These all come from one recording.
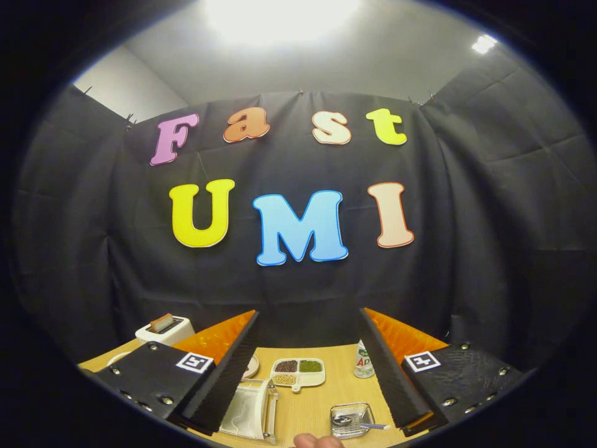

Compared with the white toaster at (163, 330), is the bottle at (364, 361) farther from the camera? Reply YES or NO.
NO
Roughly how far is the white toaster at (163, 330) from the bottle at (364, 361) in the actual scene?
Looks like 22.6 inches.
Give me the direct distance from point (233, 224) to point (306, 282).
It's about 14.7 inches.
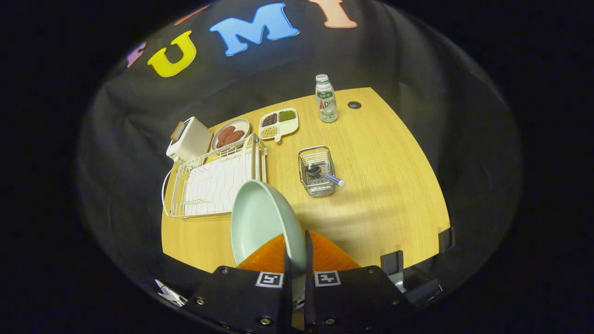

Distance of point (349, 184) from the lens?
I'd estimate 15.0 inches.
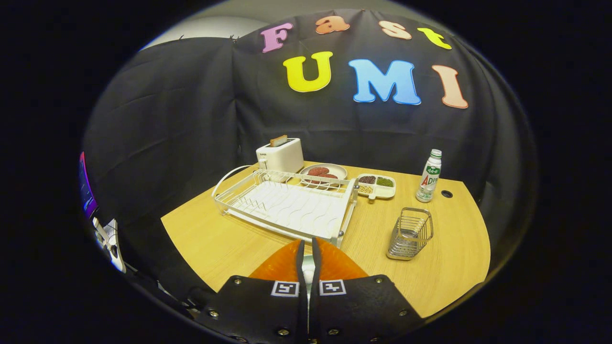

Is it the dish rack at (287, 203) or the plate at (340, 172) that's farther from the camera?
The plate, by depth.
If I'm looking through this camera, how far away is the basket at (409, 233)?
Roughly 11.8 inches.
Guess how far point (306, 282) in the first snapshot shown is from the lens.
Roughly 28.8 inches from the viewpoint.
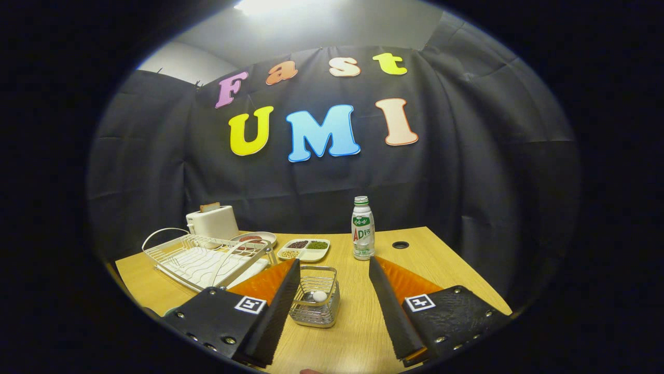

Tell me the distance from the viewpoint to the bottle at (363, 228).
Around 16.7 inches.
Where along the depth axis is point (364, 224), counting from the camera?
16.7 inches or so.
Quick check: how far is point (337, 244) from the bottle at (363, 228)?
It comes to 7.5 inches.
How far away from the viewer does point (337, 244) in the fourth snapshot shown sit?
I'd estimate 22.6 inches.
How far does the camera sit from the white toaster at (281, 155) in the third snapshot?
Looks like 23.7 inches.
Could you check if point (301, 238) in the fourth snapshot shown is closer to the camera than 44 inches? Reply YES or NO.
YES
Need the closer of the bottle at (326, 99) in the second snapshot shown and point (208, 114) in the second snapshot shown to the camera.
The nearer one is the bottle at (326, 99) in the second snapshot shown.
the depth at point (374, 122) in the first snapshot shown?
Roughly 32.1 inches from the viewpoint.
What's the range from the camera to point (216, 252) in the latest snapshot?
17.6 inches from the camera.
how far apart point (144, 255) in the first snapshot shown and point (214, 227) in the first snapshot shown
That's roughly 15.6 inches.
